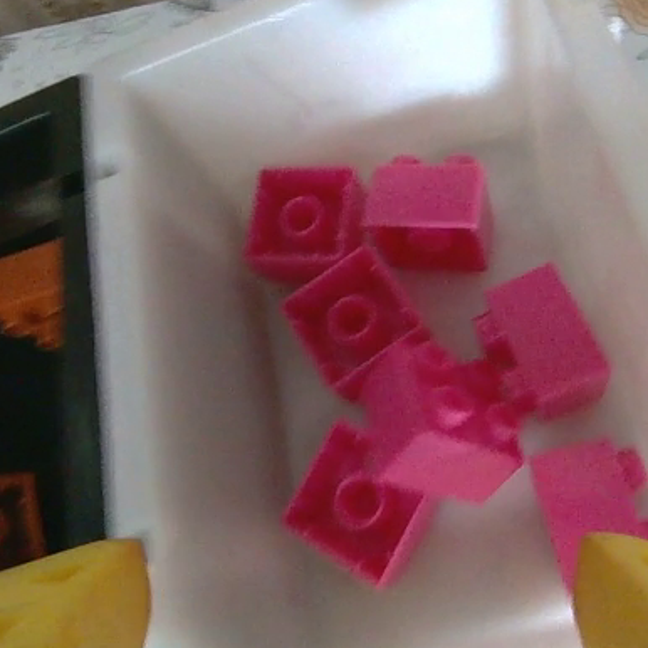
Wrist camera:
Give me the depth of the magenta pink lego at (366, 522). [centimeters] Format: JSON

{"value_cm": 16.5}

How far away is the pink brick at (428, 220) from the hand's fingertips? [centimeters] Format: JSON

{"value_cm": 10.7}

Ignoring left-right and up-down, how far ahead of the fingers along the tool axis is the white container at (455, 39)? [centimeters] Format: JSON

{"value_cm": 12.0}

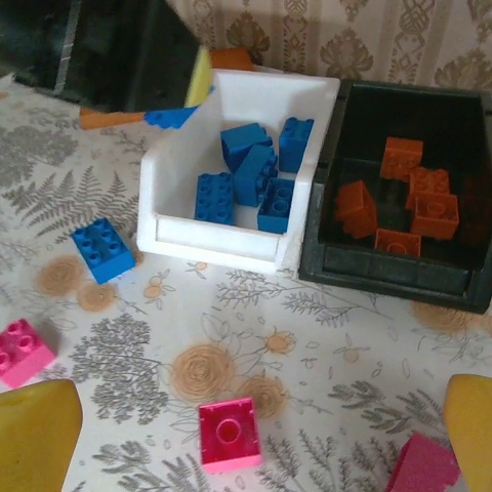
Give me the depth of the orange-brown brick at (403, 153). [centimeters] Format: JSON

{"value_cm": 34.7}

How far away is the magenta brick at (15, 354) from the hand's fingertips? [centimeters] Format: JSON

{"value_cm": 22.7}

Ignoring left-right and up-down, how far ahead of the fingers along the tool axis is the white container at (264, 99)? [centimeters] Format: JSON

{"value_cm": 32.1}

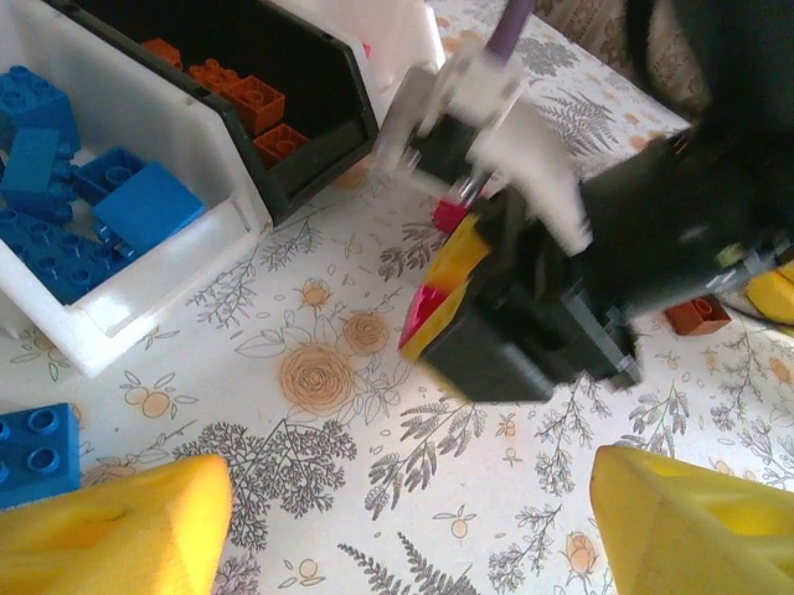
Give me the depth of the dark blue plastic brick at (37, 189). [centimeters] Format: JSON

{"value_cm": 23.8}

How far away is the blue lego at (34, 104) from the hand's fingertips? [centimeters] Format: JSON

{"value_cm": 29.5}

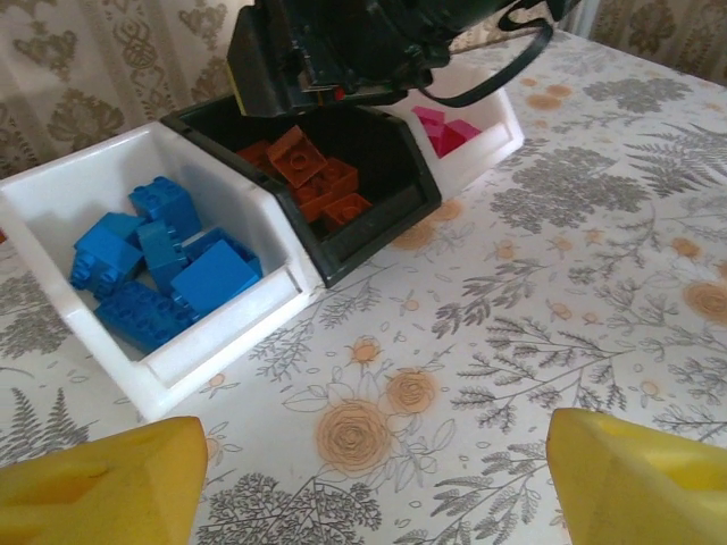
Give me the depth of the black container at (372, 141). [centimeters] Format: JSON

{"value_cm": 34.1}

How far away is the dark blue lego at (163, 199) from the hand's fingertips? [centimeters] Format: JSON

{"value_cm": 28.8}

